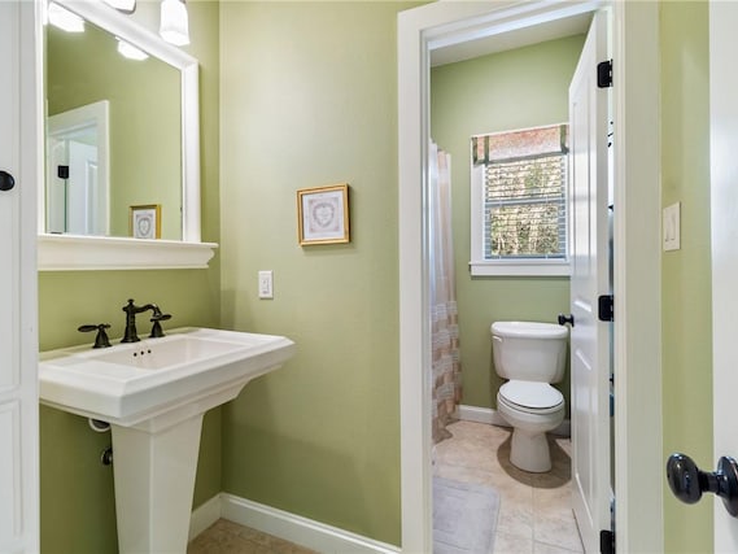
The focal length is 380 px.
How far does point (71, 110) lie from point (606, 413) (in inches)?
81.9

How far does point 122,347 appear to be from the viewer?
49.7 inches

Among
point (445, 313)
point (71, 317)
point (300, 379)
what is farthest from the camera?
point (445, 313)

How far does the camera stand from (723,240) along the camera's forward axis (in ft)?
1.53

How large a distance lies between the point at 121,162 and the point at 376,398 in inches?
52.7

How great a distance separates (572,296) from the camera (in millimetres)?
1870

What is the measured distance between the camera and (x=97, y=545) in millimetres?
1332

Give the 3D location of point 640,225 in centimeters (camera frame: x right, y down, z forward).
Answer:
(77, -15, 113)

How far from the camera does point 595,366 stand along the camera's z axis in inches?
53.7

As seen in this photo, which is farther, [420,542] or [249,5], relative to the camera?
[249,5]

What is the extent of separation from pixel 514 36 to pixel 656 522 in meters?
2.76

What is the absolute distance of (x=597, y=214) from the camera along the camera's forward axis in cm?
137

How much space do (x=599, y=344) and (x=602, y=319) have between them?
88 mm

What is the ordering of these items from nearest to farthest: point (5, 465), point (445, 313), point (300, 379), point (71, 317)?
point (5, 465), point (71, 317), point (300, 379), point (445, 313)

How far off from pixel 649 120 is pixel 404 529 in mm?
1571

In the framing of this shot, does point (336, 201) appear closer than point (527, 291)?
Yes

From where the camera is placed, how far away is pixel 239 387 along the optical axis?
4.02ft

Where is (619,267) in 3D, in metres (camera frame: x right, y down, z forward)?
(0.75, -0.03, 1.18)

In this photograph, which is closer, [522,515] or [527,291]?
[522,515]

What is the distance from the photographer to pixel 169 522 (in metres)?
1.18

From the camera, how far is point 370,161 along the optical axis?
59.5 inches

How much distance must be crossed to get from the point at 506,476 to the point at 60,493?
2.09 m

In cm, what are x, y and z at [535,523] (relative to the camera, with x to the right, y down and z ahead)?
(76, 114, 180)
